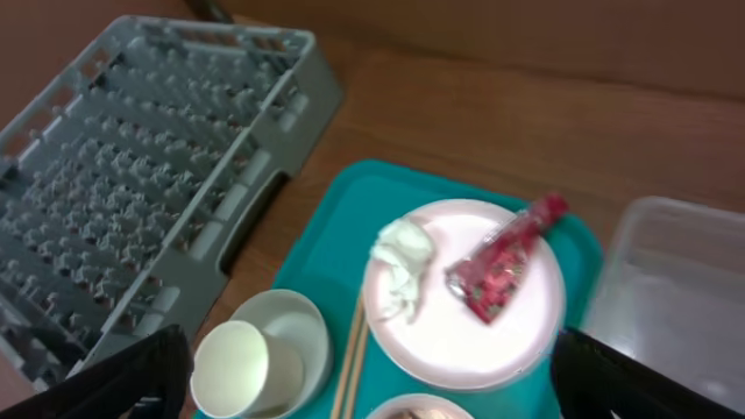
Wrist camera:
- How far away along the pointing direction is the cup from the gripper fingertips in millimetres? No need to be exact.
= 153
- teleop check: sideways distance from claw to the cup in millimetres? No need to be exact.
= left by 102
